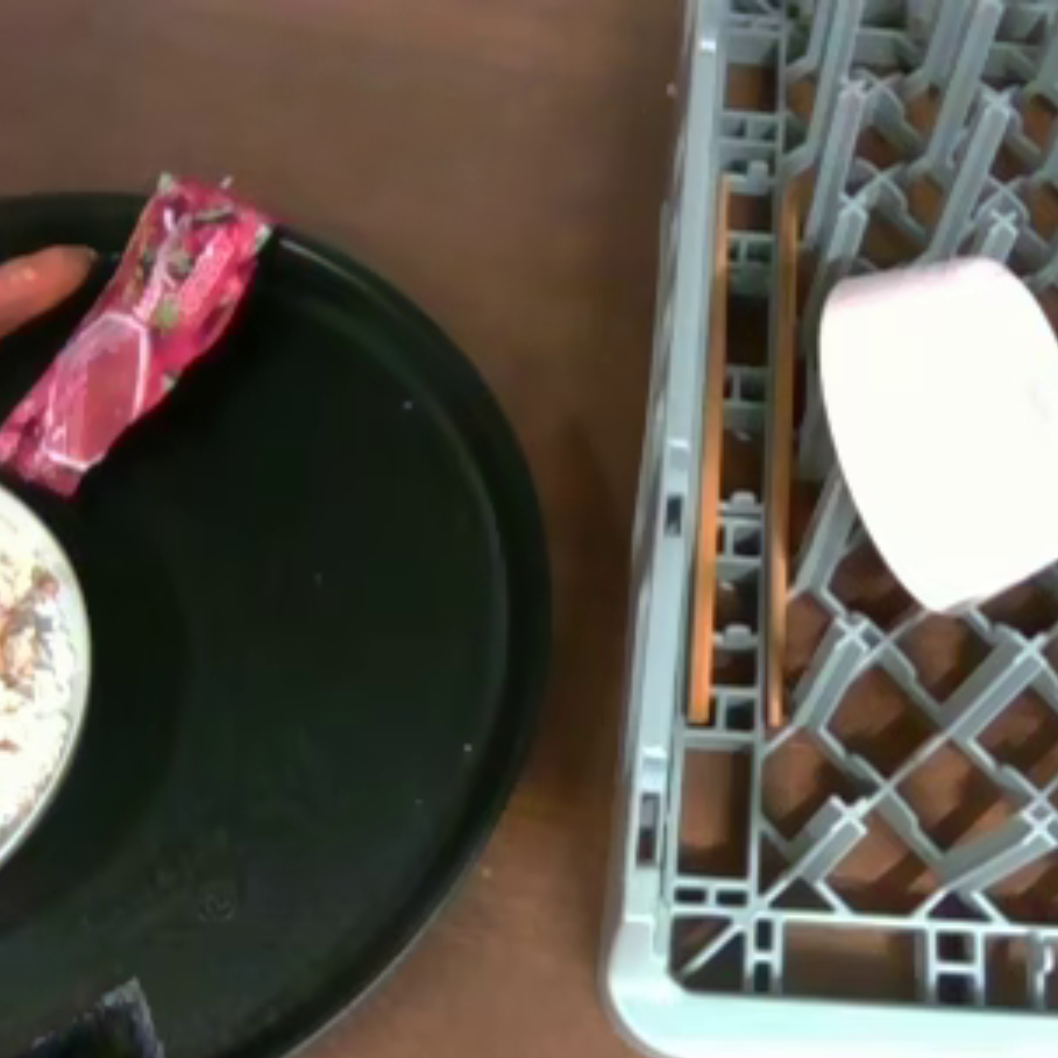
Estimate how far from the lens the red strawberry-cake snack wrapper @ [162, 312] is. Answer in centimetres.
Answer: 43.6 cm.
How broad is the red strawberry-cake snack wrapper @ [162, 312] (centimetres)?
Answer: 4.0 cm.
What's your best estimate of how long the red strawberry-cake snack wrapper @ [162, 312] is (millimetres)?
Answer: 136 mm.
